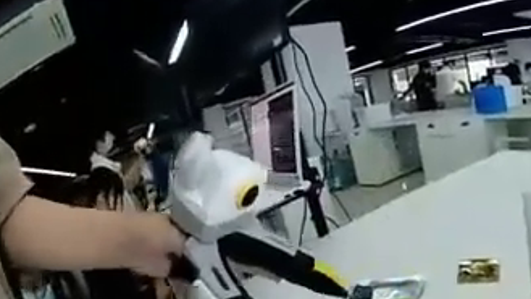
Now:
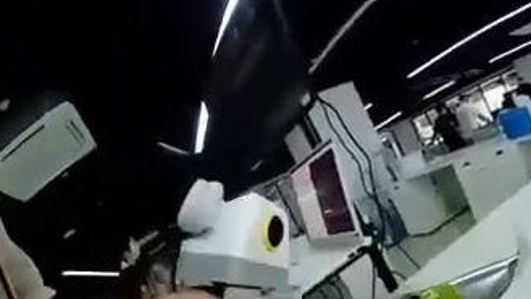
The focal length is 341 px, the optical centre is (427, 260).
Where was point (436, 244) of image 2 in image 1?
[381, 198]
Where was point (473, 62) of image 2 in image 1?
[466, 30]
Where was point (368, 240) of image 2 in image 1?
[307, 184]
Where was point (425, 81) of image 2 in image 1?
[413, 37]
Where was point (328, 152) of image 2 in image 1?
[288, 93]
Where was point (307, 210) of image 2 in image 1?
[258, 141]
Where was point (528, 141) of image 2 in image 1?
[496, 120]
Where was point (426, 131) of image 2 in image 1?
[402, 85]
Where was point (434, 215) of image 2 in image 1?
[387, 169]
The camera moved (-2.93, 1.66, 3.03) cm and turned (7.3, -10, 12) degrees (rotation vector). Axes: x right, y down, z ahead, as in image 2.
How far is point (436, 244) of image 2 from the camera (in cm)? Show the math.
Same point in image 1: (381, 198)
Lens distortion: small
Without the rotation = (381, 198) rotated by (-7.3, 10, -12) degrees = (434, 247)
Shift in y = 247 - 244 = 3 px, too small to triangulate
Depth by eye ≈ 355.1 cm
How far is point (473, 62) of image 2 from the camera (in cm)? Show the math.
Same point in image 1: (466, 30)
Lens distortion: too large to triangulate
Depth by eye ≈ 487.1 cm
